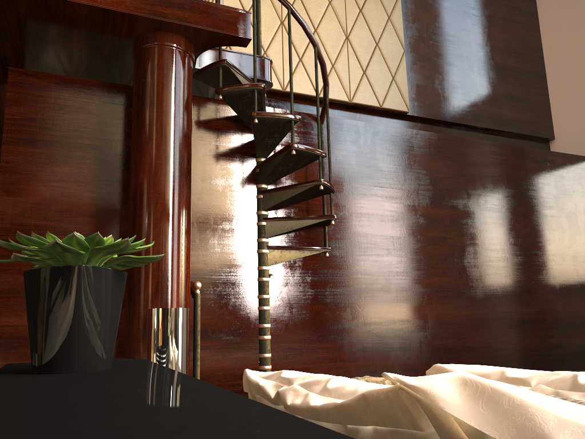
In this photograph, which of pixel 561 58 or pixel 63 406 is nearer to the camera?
pixel 63 406

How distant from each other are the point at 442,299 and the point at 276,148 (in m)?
1.55

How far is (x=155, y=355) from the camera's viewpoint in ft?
3.71

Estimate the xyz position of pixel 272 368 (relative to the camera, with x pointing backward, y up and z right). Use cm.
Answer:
(-292, -86, -11)

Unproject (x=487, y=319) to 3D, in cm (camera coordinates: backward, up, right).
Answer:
(-365, -72, 140)

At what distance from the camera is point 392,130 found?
362cm

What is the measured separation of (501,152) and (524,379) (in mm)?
3519

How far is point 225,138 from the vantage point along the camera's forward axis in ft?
10.1

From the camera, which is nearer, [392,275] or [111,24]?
[111,24]

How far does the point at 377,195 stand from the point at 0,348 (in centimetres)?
236

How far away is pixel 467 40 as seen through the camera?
4980mm

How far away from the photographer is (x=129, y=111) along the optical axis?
113 inches

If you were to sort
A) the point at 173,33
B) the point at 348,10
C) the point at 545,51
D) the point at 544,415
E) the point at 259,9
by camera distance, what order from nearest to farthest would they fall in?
1. the point at 544,415
2. the point at 173,33
3. the point at 259,9
4. the point at 348,10
5. the point at 545,51

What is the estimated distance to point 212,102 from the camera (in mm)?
3082

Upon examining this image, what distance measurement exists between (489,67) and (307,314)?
3.42 meters

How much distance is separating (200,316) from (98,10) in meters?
1.64

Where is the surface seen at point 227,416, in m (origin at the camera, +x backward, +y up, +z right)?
(-0.34, -0.13, -0.04)

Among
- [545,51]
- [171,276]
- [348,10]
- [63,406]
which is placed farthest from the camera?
[545,51]

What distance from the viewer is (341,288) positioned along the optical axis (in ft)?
10.5

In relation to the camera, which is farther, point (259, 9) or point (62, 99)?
point (259, 9)

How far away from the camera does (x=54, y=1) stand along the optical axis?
235cm

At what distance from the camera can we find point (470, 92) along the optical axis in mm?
4857

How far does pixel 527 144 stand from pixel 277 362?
3675 mm
